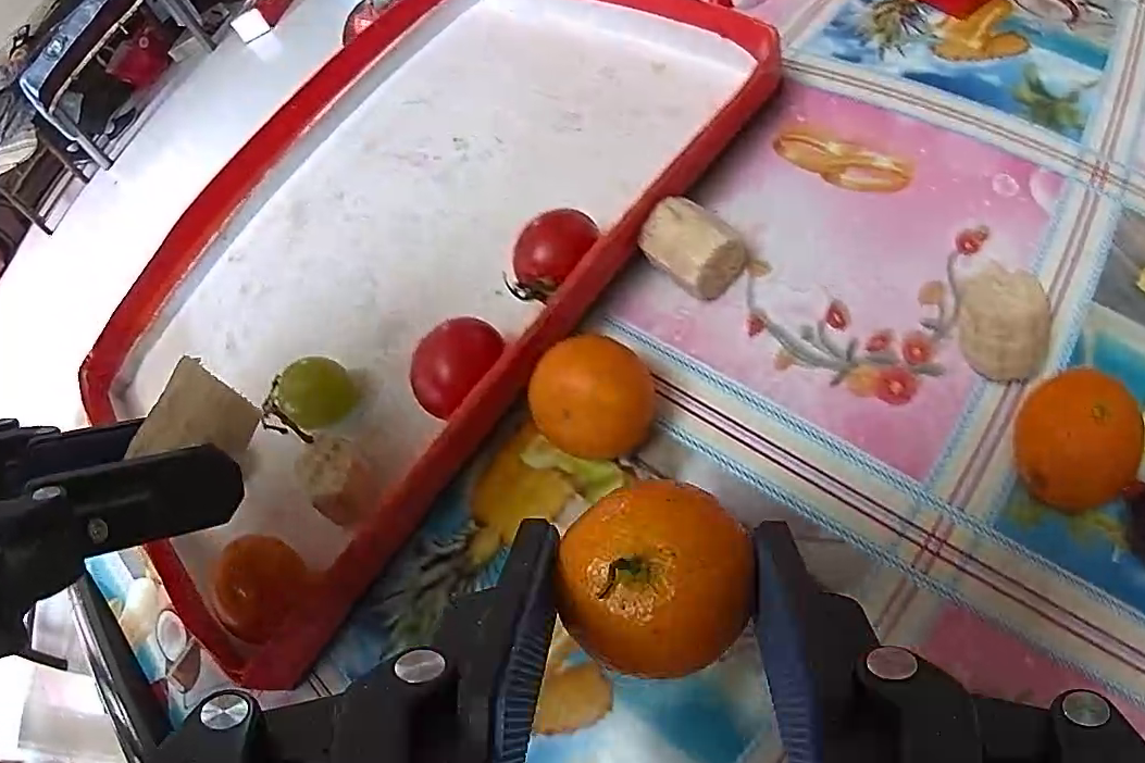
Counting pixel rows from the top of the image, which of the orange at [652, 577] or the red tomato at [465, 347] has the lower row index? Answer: the red tomato
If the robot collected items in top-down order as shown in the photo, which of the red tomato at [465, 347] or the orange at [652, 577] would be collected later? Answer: the orange
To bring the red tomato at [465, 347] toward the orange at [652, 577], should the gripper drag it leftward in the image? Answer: no
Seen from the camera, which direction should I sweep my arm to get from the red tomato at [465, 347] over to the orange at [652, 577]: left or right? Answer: right
